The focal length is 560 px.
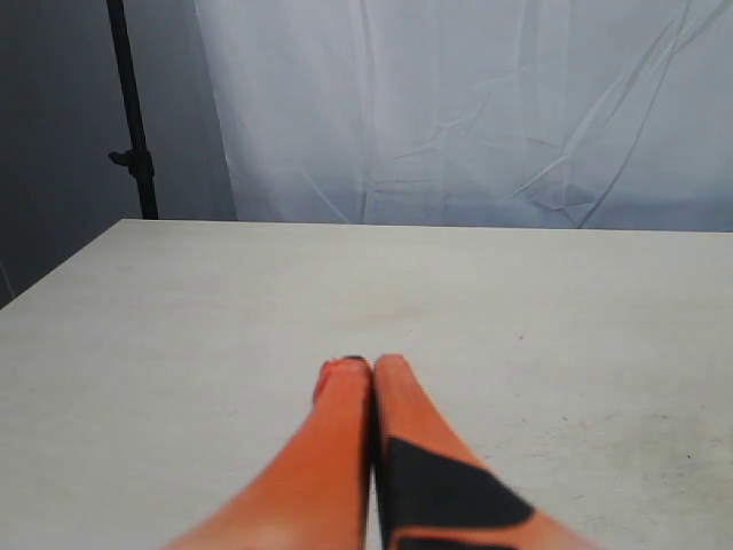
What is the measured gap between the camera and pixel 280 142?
2.470 feet

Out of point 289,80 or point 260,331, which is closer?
point 260,331

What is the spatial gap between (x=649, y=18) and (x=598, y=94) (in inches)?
3.62

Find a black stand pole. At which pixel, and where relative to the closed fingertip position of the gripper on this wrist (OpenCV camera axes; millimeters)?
(129, 114), offset (-301, -204, 605)

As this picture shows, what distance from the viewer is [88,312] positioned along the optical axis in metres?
0.527

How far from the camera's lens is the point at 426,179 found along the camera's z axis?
2.454 ft

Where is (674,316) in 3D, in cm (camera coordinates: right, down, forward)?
(27.3, 6.0, 50.3)

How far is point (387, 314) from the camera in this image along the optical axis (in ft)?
1.680

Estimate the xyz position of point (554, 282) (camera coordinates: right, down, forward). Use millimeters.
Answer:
(188, 33, 559)

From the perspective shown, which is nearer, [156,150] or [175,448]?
[175,448]

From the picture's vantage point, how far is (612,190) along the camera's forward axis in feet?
2.375

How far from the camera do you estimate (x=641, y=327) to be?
19.25 inches

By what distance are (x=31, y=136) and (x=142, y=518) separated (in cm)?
82.5

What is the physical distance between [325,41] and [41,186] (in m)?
0.615

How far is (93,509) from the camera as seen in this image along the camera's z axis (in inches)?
13.22

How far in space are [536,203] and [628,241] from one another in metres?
0.134

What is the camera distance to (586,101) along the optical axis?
67.8cm

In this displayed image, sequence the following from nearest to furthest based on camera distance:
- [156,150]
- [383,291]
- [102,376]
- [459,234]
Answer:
[102,376]
[383,291]
[459,234]
[156,150]
